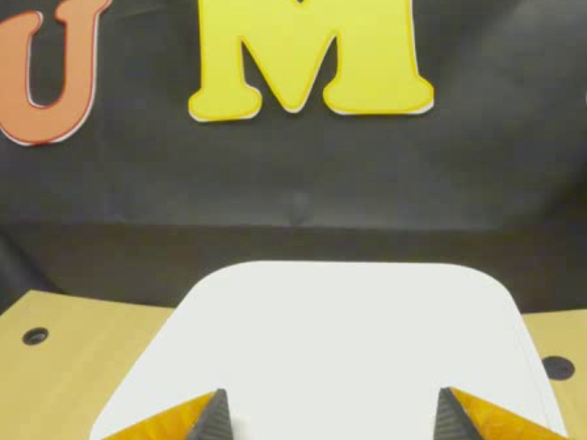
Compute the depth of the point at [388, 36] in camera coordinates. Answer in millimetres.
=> 491 millimeters
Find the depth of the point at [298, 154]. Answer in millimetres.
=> 588 millimeters
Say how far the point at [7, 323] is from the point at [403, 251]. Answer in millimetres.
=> 779 millimeters
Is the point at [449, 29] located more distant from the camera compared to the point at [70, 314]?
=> nope
